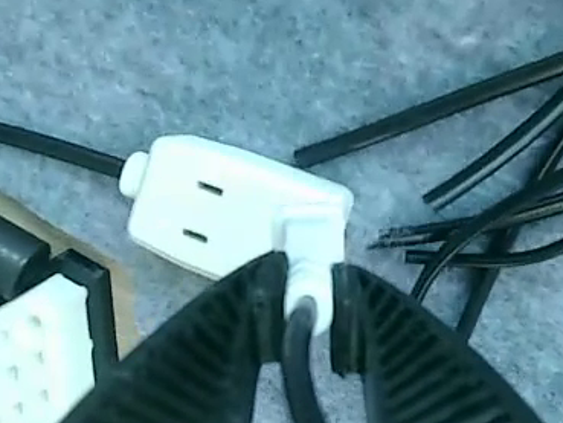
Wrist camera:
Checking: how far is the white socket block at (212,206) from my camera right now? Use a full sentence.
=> The white socket block at (212,206) is at a depth of 0.165 m.
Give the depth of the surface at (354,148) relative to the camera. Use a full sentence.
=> The surface at (354,148) is at a depth of 0.170 m.
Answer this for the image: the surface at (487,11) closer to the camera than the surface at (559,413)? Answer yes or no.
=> Yes.
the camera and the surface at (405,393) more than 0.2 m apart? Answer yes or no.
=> No.
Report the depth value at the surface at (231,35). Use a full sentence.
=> In this image, the depth of the surface at (231,35) is roughly 0.170 m.
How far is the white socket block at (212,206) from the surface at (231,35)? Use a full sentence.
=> As the crow flies, the white socket block at (212,206) to the surface at (231,35) is 0.043 m.
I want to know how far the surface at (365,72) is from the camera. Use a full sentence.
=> The z-distance from the camera to the surface at (365,72) is 0.165 m.
